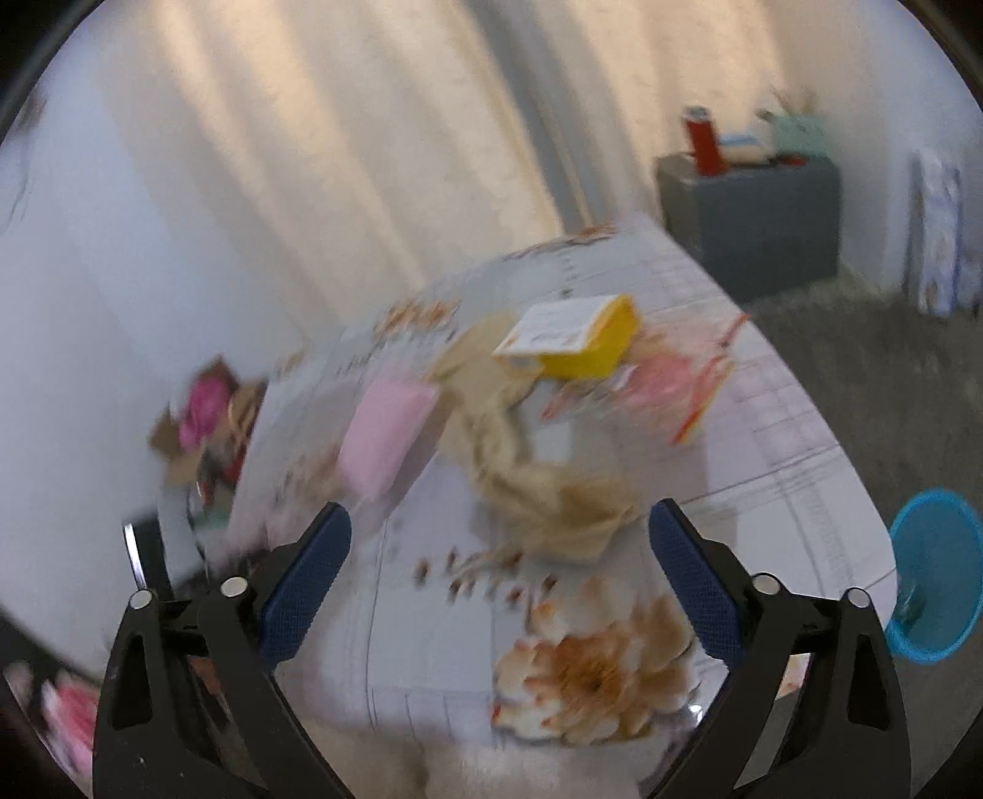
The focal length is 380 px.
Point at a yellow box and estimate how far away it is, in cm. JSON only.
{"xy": [572, 339], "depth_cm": 29.9}
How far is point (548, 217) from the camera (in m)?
1.003
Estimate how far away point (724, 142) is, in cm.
68.6
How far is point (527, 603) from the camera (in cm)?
20.1
